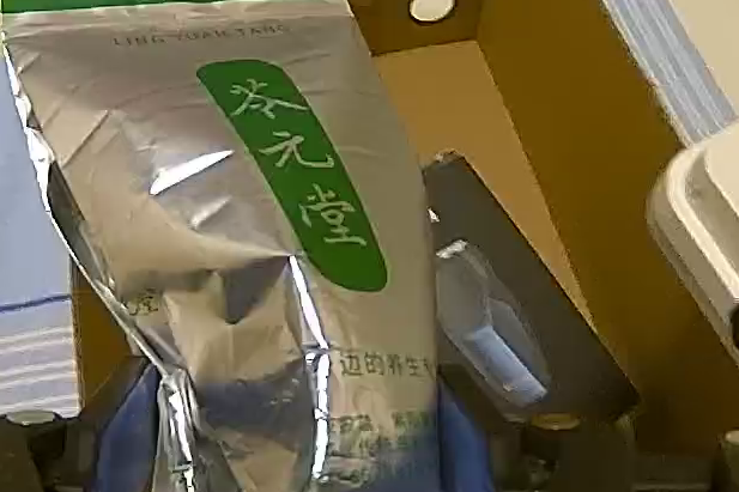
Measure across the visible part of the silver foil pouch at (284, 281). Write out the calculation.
Physical size ≈ 5.3 cm
Opposite edges: (119, 319), (429, 248)
Size in the image = √((429 - 119)² + (319 - 248)²) = 318 px
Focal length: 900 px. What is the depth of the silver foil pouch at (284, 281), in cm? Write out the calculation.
Distance = focal length · physical size / size in the image = 900 · 5.3 / 318 = 15.0 cm
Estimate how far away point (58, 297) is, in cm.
41.3
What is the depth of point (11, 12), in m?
0.173
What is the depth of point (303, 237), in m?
0.141
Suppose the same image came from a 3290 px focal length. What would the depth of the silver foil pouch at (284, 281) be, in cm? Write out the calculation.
Distance = focal length · physical size / size in the image = 3290 · 5.3 / 318 = 54.8 cm
